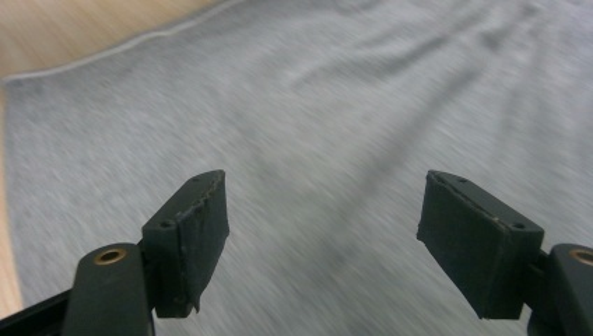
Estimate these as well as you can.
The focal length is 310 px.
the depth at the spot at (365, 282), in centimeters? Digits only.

13

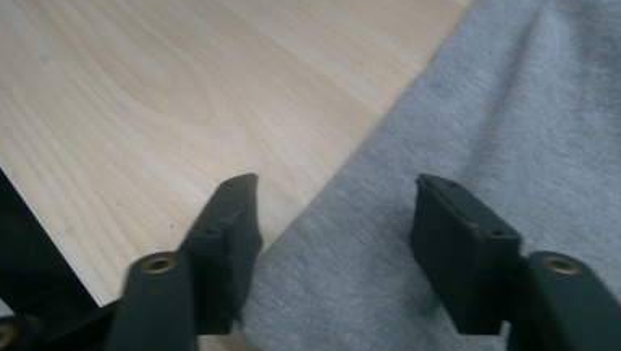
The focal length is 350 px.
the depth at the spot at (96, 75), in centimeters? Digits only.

14

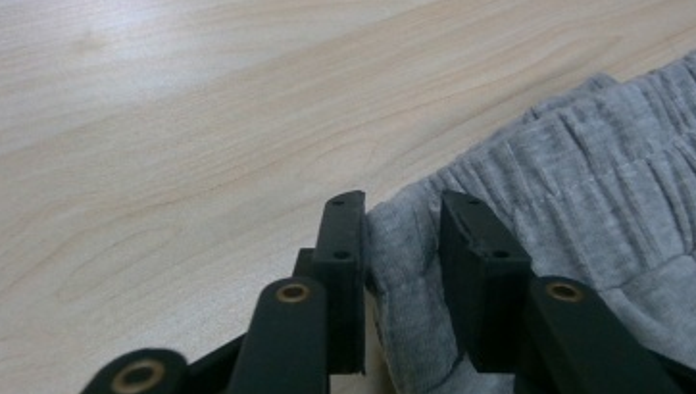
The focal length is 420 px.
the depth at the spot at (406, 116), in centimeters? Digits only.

16

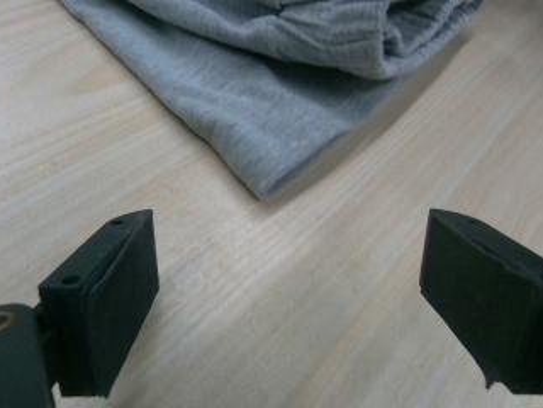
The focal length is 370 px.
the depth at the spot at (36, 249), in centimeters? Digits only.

11

